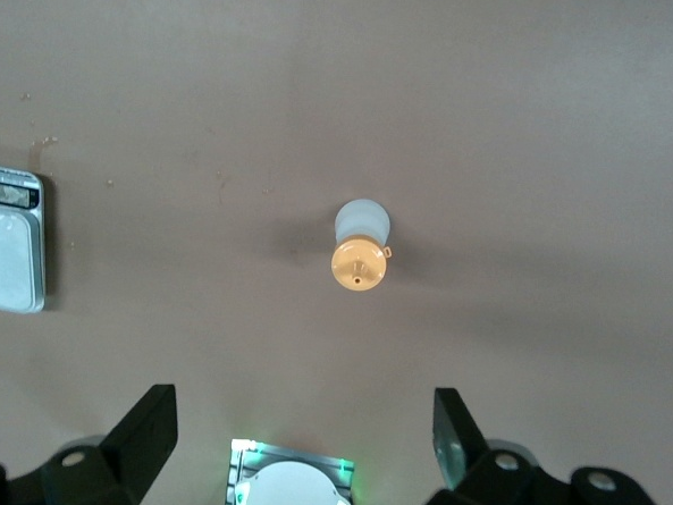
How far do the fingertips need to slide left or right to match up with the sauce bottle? 3.6 cm to the right
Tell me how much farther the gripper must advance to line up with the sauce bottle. 25.7 cm
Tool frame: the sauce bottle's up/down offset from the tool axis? 2.2 cm up
